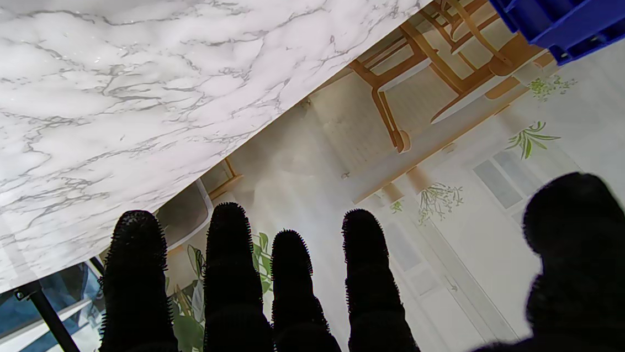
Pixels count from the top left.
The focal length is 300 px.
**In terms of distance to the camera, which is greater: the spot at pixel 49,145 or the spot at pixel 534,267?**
spot at pixel 534,267

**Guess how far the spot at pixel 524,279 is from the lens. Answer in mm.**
534

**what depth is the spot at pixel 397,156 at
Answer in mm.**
640

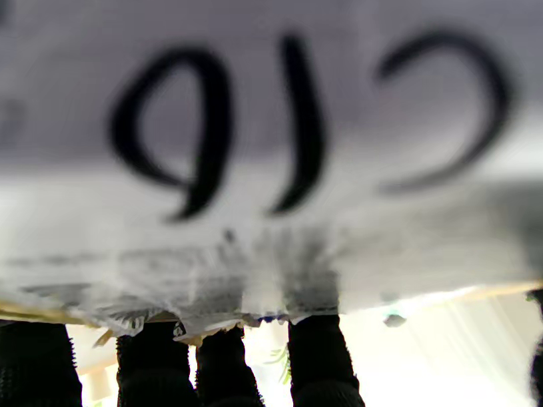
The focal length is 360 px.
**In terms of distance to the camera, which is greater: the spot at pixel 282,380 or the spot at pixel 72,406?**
spot at pixel 282,380

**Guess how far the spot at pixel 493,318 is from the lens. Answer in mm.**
603

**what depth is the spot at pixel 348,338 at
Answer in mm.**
531

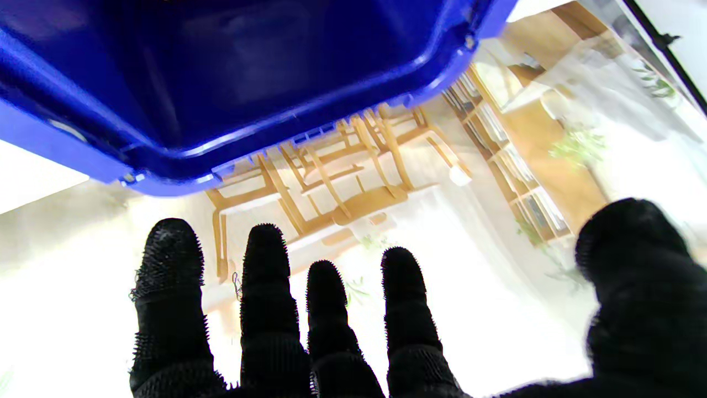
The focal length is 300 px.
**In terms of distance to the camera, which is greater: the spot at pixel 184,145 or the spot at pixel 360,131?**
spot at pixel 360,131

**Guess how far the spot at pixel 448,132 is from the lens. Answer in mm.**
734

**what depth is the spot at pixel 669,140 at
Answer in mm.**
772

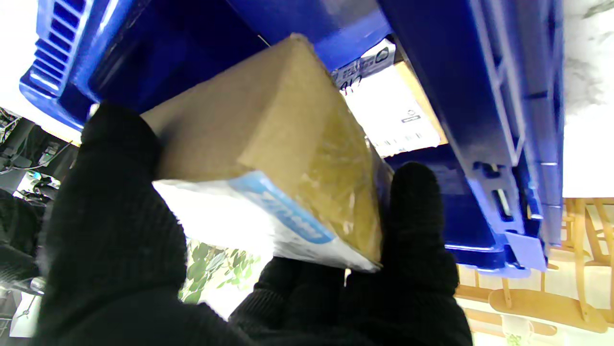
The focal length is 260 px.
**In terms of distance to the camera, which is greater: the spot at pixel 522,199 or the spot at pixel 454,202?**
spot at pixel 454,202

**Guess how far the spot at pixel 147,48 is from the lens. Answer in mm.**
166

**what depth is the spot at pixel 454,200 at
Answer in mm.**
239

